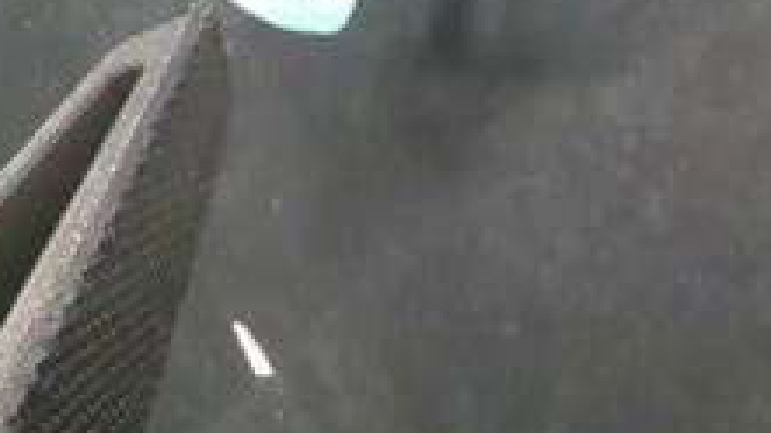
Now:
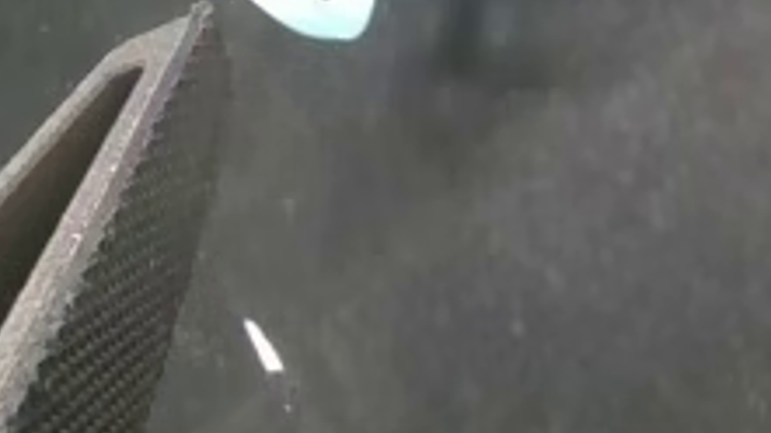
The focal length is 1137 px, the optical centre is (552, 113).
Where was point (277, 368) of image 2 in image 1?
[266, 372]
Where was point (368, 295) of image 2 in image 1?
[358, 296]
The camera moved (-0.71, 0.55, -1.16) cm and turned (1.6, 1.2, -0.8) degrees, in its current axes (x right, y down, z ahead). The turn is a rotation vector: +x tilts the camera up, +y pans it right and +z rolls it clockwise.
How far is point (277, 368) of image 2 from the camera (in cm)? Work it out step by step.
Match in image 1: (266, 372)
Lens distortion: small
With the camera's turn undone = (266, 372) rotated by (-1.6, -1.2, 0.8) degrees = (235, 403)
Parallax in x = 235 - 277 = -42 px
Pixels from centre = 235 - 552 = -317 px
Depth = (focal length * move right - pixels from centre * move ahead) / parallax = (1137 * (-0.71) - (-317) * (-1.16)) / (-42) = (-807.27 - 367.72) / (-42) = -1174.99 / (-42) = 28.0 cm
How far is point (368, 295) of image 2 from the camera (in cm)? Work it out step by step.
Match in image 1: (358, 296)
Lens distortion: small
With the camera's turn undone = (358, 296) rotated by (-1.6, -1.2, 0.8) degrees = (330, 327)
Parallax in x = 330 - 368 = -38 px
Pixels from centre = 330 - 552 = -222 px
Depth = (focal length * move right - pixels from centre * move ahead) / parallax = (1137 * (-0.71) - (-222) * (-1.16)) / (-38) = (-807.27 - 257.52) / (-38) = -1064.79 / (-38) = 28.0 cm
